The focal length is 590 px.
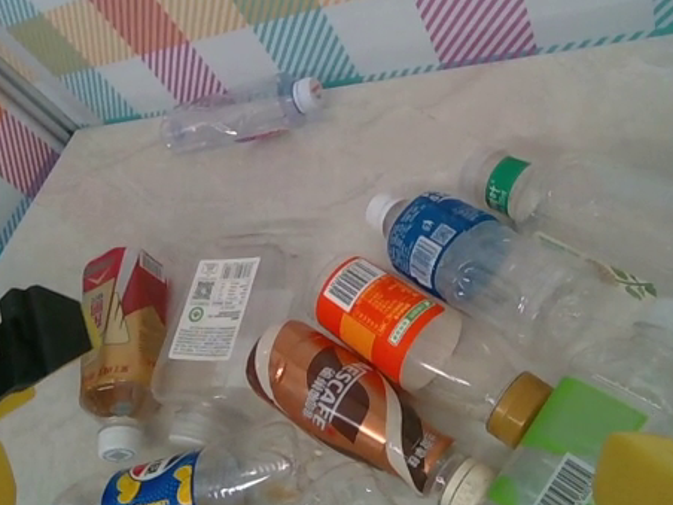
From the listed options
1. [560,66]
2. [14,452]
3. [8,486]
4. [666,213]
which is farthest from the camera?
[14,452]

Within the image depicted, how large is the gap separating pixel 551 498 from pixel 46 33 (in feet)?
2.38

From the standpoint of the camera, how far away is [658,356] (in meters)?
0.30

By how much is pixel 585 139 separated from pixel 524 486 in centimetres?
26.0

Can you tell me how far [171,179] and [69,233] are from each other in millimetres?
157

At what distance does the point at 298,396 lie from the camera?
357mm

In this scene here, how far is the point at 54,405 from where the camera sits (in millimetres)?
538

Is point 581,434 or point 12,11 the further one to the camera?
point 12,11

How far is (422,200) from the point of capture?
1.277ft

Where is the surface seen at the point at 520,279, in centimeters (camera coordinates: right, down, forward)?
(10.3, 1.5, 33.8)

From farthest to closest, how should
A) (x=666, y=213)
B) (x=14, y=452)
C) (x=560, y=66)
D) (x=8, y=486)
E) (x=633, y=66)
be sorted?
(x=14, y=452)
(x=560, y=66)
(x=633, y=66)
(x=666, y=213)
(x=8, y=486)

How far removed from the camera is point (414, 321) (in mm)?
348

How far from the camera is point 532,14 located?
48.6cm

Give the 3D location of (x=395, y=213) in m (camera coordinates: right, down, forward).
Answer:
(0.039, -0.027, 0.405)

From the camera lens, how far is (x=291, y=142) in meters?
0.58

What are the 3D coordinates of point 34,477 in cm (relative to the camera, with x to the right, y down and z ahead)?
(-26.8, 20.0, 50.0)

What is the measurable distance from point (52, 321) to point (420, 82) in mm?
374

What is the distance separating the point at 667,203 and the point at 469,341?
0.13m

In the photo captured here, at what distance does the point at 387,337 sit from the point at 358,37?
33.2 cm

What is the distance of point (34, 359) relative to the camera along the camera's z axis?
344 millimetres

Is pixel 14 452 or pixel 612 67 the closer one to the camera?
pixel 612 67

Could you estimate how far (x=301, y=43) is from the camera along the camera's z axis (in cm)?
58.8

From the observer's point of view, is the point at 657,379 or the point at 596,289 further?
the point at 596,289
